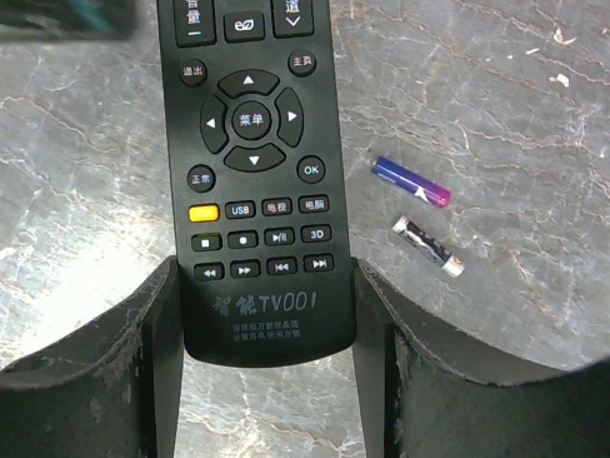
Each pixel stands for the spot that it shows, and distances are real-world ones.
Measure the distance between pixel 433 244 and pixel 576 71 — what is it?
130mm

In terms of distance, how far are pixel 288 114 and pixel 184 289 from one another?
5.4cm

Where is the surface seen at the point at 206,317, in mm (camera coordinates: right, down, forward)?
(-26, 23, 129)

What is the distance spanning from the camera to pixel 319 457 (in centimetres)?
25.9

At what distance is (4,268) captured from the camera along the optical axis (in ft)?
0.832

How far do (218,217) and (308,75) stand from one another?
0.044 m

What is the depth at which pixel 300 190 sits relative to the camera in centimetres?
12.9

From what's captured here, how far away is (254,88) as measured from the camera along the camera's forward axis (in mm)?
126

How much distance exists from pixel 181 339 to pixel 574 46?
0.886ft

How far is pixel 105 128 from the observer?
26.0cm

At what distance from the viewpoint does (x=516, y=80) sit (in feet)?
0.902

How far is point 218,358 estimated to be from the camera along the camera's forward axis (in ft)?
0.430

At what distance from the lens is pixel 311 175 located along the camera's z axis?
0.128 meters

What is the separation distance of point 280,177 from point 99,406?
0.241 ft

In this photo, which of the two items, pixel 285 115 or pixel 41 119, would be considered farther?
pixel 41 119

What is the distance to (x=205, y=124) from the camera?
126mm

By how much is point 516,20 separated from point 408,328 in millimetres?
248

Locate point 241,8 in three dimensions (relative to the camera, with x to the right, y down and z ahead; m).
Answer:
(-0.017, -0.059, 0.127)

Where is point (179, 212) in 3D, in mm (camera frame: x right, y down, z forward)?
(-33, -4, 128)

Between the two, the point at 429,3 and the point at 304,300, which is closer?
the point at 304,300

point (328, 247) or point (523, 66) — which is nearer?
point (328, 247)
